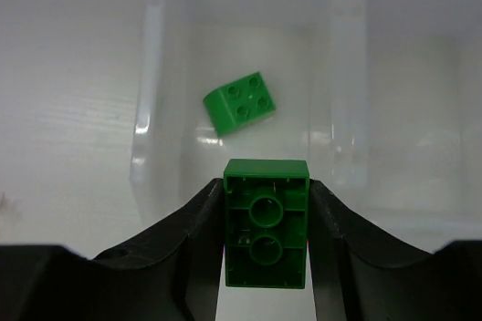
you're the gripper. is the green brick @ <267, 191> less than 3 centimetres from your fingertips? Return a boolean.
True

